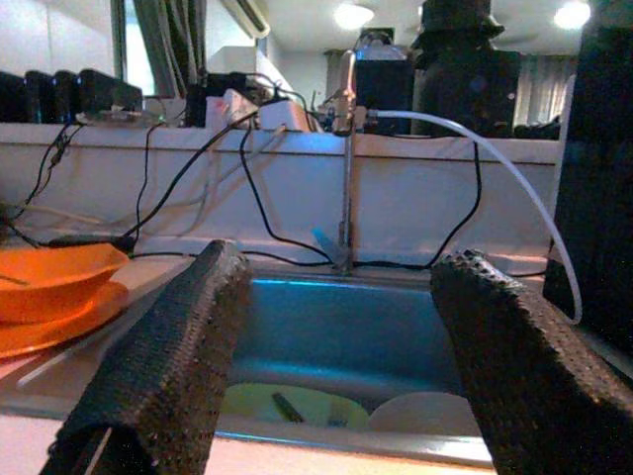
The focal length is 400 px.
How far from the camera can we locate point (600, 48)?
1.493 feet

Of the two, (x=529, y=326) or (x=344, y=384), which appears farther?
(x=344, y=384)

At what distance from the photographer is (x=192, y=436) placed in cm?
6.6

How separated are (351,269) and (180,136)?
1.248 ft

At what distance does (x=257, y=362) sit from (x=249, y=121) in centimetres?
41.2

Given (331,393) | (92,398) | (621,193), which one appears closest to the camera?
(92,398)

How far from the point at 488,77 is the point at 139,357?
2.517 feet

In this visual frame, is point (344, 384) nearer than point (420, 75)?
Yes

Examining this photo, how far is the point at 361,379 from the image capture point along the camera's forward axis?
2.088 feet

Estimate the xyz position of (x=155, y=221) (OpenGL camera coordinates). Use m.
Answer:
(-0.301, 0.021, -0.739)

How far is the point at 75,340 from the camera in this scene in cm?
40.6

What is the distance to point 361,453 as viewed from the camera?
26.2cm

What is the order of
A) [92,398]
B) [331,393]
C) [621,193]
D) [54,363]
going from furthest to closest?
[331,393] → [621,193] → [54,363] → [92,398]

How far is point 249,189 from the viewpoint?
711mm

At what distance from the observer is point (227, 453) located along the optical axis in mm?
261

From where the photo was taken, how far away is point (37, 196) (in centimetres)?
76.6

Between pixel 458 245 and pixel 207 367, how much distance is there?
2.217 feet

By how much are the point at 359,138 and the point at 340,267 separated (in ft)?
0.708

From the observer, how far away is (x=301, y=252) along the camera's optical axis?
0.714 meters

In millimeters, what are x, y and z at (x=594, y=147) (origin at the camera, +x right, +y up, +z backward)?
(329, 100, -465)

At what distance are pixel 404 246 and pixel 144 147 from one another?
19.64 inches

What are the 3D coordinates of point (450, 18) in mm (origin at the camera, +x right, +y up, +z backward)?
(255, 408, -749)

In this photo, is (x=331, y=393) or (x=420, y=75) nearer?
(x=331, y=393)
